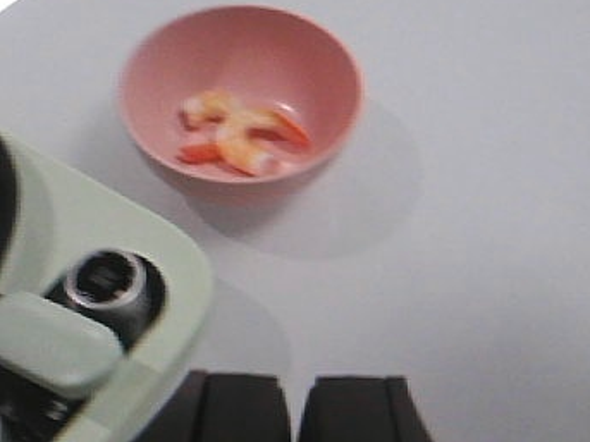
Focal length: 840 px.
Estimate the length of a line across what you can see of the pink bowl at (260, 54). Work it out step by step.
Real span ~ 13.2 cm
Opposite edges: (119, 95), (362, 95)
Span in the image = 362 - 119 = 243 px
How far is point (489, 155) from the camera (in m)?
0.520
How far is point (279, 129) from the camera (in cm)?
50.1
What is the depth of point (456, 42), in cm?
57.5
